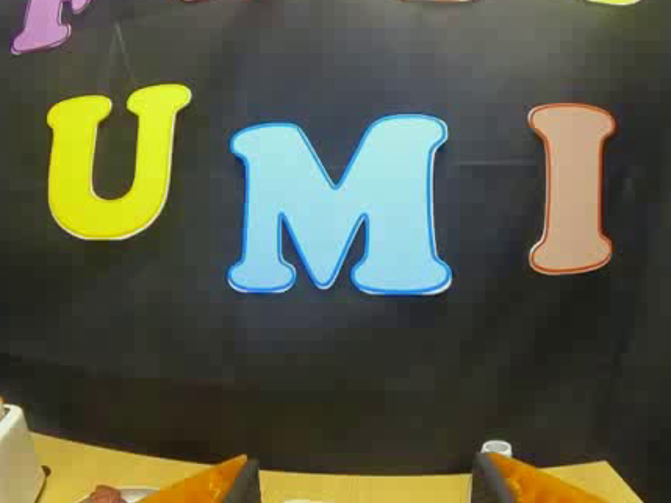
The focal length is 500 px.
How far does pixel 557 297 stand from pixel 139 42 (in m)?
0.84

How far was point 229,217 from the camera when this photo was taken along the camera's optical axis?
2.455ft

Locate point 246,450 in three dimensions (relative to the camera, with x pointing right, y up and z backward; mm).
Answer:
(-152, -376, -765)

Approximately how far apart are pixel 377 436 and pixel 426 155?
1.660 feet

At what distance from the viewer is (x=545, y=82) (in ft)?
2.32

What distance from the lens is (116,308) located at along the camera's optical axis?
764 millimetres

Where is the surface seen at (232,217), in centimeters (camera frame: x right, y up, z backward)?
(-15.6, 5.8, -74.8)

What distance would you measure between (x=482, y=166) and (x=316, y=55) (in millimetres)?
324

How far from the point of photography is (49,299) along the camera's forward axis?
0.77 m

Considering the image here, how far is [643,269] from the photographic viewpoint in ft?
2.32

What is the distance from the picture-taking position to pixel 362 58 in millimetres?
728

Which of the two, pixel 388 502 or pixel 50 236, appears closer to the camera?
pixel 388 502

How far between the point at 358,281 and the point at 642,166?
50.8 centimetres

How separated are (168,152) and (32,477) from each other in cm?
61.1

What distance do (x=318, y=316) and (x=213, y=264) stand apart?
182 millimetres

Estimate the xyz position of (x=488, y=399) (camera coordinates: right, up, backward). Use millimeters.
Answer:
(238, -268, -736)

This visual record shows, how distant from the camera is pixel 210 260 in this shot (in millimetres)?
752

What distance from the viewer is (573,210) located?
709 millimetres

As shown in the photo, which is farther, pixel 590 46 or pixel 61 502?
pixel 590 46

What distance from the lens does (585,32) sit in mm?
698
